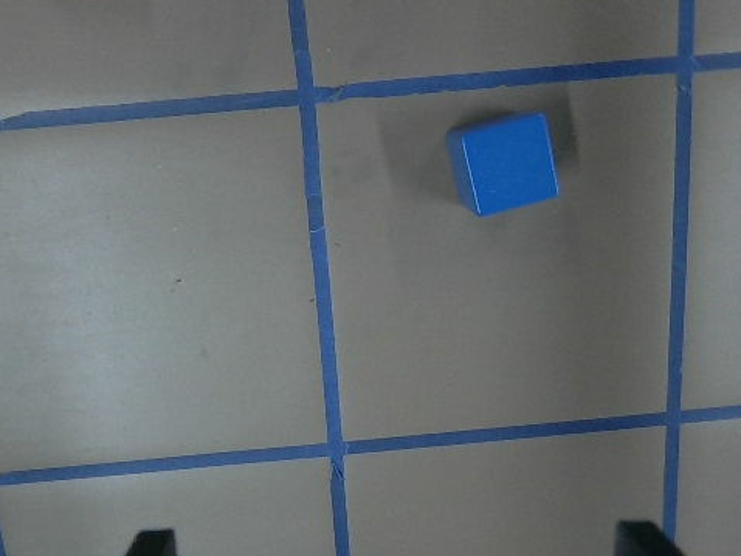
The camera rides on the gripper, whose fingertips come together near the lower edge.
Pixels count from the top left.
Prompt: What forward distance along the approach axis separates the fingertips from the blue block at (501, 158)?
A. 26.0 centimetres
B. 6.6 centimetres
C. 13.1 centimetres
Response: A

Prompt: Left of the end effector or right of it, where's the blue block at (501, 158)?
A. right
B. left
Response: A

